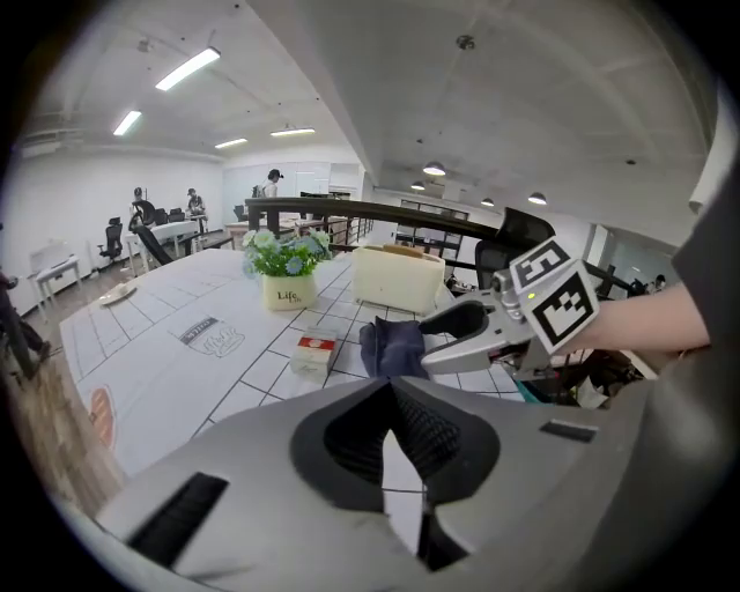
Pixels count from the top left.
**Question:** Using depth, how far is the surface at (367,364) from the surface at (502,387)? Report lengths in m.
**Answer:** 0.226 metres

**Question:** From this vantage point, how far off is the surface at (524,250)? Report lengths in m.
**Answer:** 0.672 metres

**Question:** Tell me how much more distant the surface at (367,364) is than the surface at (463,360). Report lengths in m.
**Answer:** 0.088 metres

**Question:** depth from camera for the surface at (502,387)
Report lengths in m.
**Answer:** 0.233 metres

